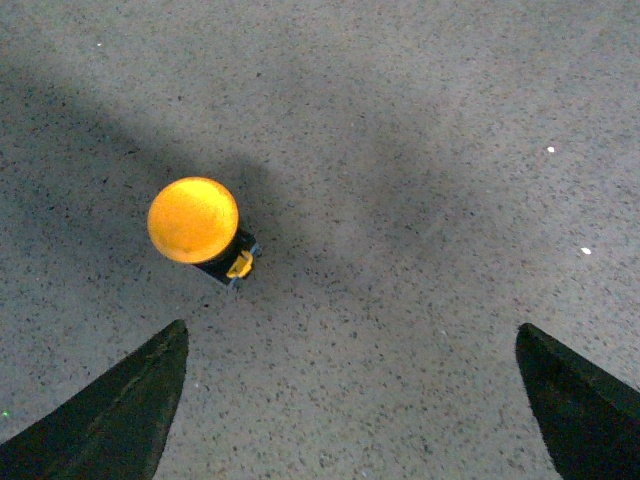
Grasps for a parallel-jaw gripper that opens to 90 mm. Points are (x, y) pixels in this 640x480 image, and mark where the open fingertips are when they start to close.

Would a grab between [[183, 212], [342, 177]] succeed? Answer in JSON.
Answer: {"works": false, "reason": "finger_hits_object"}

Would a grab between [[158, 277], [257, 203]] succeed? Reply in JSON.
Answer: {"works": true}

